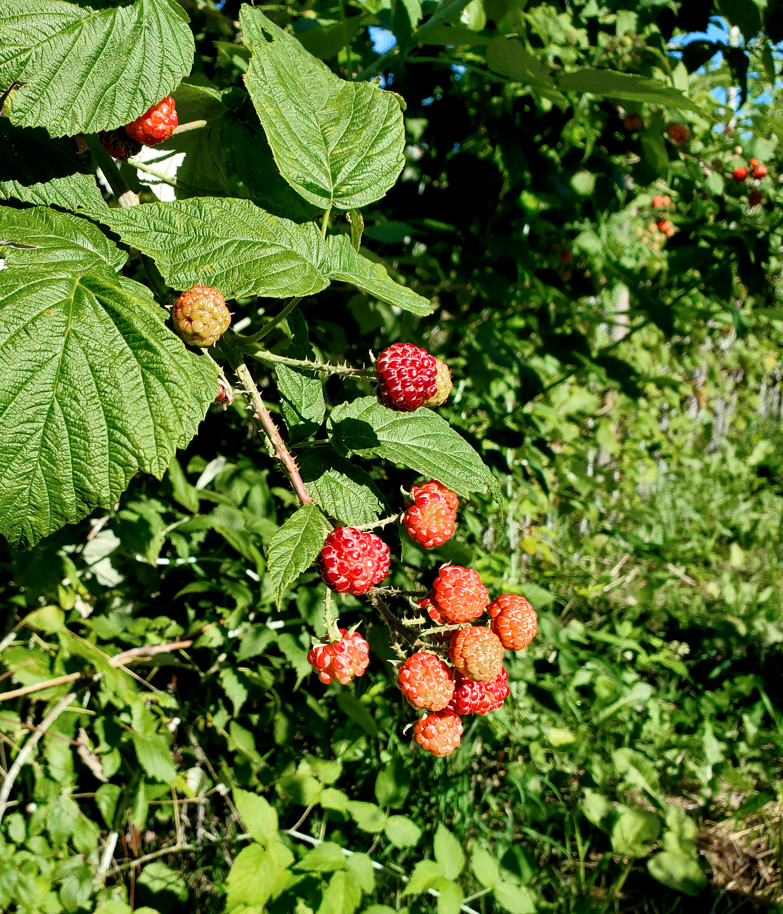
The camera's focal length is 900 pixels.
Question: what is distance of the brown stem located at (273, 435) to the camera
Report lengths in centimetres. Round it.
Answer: 18

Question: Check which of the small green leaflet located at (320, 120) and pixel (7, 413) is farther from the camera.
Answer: small green leaflet located at (320, 120)

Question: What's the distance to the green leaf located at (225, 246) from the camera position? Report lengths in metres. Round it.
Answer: 0.17

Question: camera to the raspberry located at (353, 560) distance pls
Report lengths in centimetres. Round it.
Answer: 17

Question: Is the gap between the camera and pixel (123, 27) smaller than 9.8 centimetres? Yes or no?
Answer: no

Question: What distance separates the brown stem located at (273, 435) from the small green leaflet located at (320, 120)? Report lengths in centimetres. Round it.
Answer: 7

